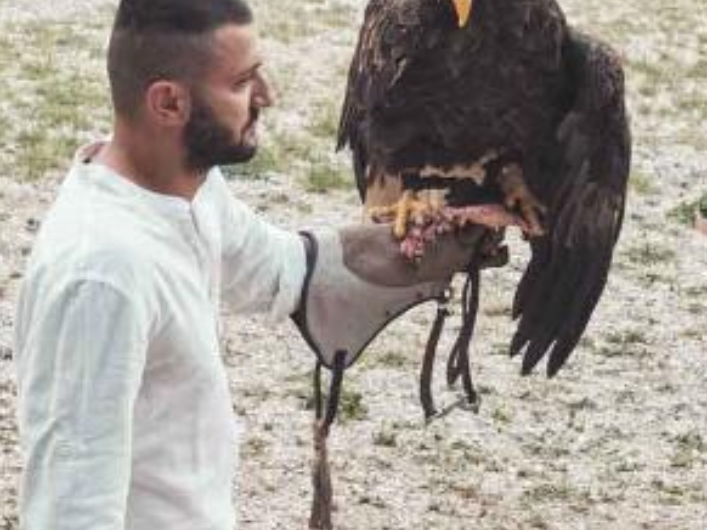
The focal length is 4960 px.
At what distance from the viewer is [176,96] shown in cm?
707

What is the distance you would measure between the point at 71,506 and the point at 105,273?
0.32m

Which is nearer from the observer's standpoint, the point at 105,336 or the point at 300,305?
the point at 105,336

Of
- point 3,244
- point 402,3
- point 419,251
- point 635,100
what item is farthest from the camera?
point 635,100

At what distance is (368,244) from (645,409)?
6936 millimetres

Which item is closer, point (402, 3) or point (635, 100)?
point (402, 3)

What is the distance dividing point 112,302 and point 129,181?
0.38 metres

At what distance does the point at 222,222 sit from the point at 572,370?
7912 millimetres

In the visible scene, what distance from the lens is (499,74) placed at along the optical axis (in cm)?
927

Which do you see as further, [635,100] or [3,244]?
[635,100]

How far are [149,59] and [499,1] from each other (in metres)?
2.26

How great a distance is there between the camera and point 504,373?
15.4 m

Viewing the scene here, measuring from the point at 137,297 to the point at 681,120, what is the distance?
1378 cm

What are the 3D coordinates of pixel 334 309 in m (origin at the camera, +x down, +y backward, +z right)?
(0.07, -8.21, -0.03)

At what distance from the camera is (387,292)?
26.8 ft

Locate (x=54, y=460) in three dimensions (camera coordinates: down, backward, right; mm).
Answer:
(265, -6735, -406)

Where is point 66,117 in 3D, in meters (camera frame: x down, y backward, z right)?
(-0.58, -19.75, -1.14)

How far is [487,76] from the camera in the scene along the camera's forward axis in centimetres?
924

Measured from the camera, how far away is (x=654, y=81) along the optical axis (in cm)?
2135

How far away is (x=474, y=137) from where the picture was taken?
9.22 meters

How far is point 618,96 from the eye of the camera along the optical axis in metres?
9.42

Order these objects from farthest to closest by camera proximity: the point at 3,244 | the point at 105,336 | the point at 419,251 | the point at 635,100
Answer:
1. the point at 635,100
2. the point at 3,244
3. the point at 419,251
4. the point at 105,336

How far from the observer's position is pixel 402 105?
9.25 meters
